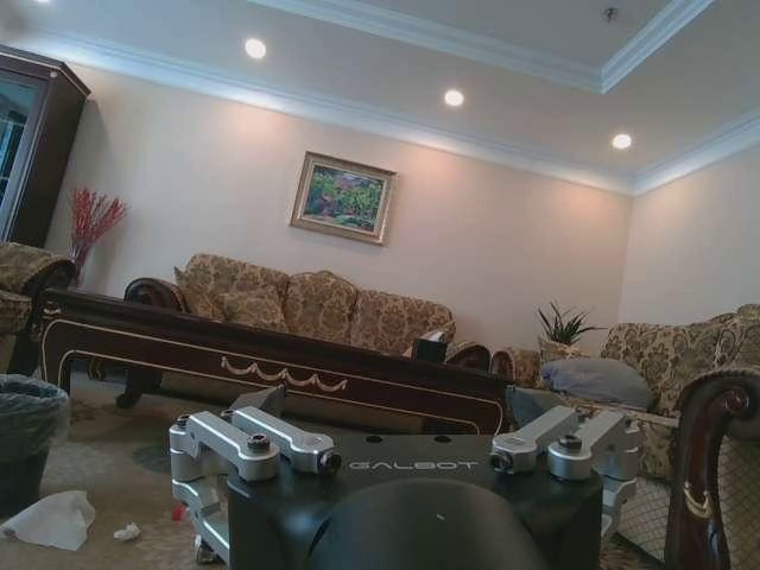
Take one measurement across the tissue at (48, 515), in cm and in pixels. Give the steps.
True size ≈ 10.7 cm
Edge pixels: (48, 495), (48, 546)
Apparent size = 546 - 495 = 51 px
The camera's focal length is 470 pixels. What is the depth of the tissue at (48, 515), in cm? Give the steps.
Depth = focal length * true size / apparent size = 470 * 10.7 / 51 = 98.6 cm
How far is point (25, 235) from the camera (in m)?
3.12
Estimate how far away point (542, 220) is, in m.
3.88
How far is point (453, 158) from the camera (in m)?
3.84
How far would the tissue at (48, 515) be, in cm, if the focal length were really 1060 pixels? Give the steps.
Depth = focal length * true size / apparent size = 1060 * 10.7 / 51 = 222.4 cm
